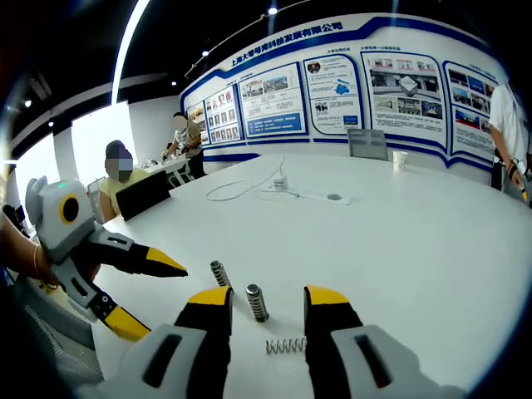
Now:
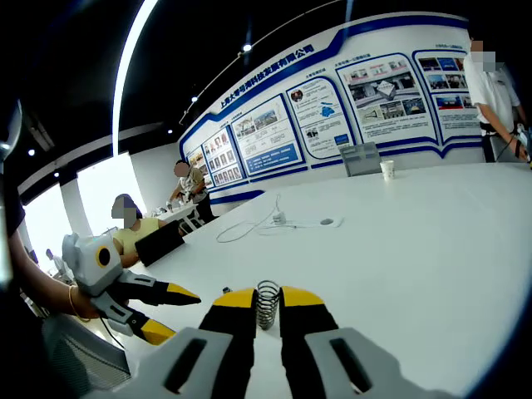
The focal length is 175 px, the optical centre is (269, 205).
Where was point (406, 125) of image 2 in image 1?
[419, 125]
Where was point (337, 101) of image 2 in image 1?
[354, 82]
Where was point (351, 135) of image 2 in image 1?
[361, 118]
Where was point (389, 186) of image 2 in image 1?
[400, 178]
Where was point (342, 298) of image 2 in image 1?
[357, 290]
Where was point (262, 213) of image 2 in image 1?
[261, 175]
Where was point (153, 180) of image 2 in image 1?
[148, 131]
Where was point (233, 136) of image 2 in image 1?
[238, 96]
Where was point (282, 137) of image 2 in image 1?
[289, 105]
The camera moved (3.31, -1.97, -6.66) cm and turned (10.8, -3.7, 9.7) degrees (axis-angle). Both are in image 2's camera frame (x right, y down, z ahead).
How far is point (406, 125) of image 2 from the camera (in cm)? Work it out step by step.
In image 1: (419, 125)
Lens distortion: too large to triangulate
Depth by eye: about 132.8 cm
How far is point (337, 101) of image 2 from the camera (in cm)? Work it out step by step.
In image 1: (354, 82)
Lens distortion: too large to triangulate
Depth by eye: about 170.8 cm
